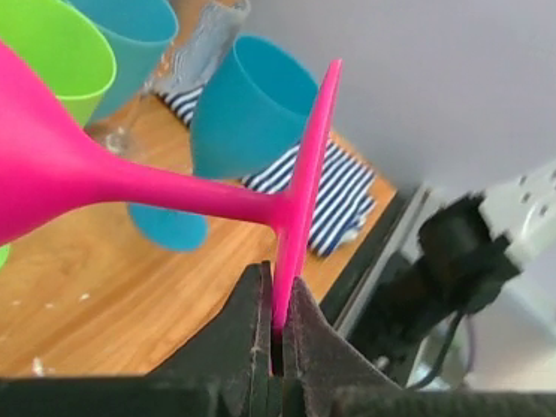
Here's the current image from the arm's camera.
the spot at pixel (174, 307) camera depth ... 17.6 inches.
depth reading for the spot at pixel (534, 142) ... 30.6 inches.
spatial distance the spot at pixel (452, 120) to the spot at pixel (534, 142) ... 4.4 inches.
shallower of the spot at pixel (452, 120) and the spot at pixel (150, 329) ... The spot at pixel (150, 329).
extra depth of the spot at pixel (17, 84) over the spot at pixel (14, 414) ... 4.0 inches.
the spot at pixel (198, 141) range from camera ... 17.0 inches.
